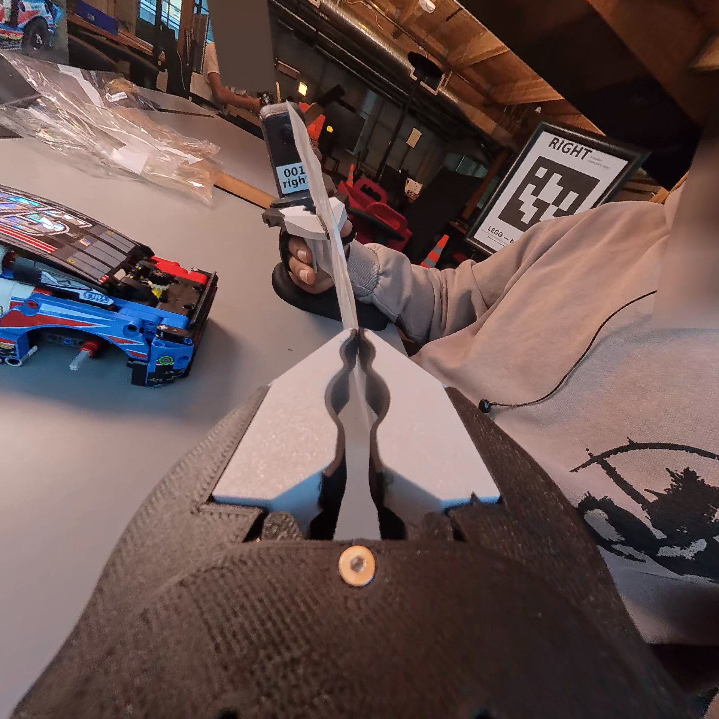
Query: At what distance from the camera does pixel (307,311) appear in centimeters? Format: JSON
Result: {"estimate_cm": 41}
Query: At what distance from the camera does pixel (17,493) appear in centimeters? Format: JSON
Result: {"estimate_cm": 14}
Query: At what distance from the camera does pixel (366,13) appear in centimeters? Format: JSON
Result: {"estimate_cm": 480}
